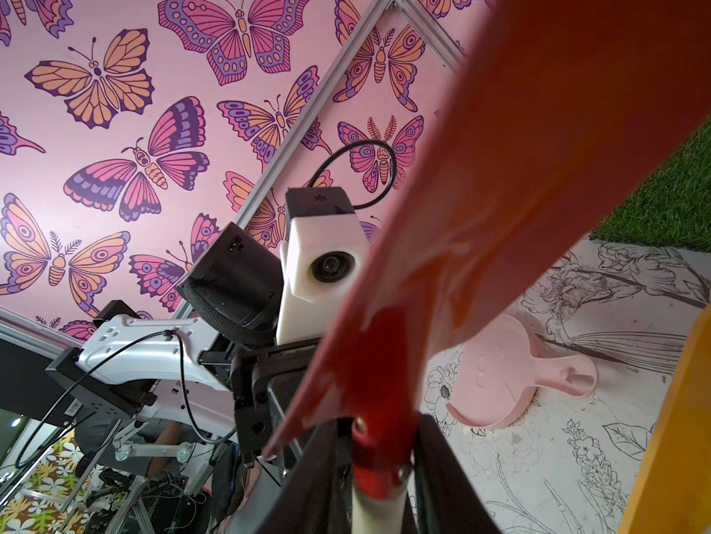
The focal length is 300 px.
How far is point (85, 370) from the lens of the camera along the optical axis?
341mm

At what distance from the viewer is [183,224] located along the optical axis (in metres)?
0.70

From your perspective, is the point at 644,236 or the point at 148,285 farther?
the point at 148,285

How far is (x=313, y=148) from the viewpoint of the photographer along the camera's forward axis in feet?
2.32

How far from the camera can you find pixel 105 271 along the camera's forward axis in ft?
2.28

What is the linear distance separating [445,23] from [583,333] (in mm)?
668

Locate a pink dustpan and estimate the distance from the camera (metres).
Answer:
(510, 374), 0.371 metres

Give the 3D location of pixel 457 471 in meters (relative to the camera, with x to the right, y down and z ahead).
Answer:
(0.024, 0.045, 0.070)

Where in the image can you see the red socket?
[378,444]

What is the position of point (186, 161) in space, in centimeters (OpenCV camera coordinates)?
(-36.0, -21.2, 66.9)

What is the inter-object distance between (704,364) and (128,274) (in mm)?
911

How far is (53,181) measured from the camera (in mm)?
632

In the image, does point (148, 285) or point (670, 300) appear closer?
point (670, 300)

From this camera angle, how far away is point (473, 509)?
60 millimetres

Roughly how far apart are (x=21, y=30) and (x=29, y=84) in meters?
0.08

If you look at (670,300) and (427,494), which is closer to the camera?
(427,494)

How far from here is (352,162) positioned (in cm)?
73.4

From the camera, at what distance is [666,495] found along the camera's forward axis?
184 millimetres

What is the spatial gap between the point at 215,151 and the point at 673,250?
774mm
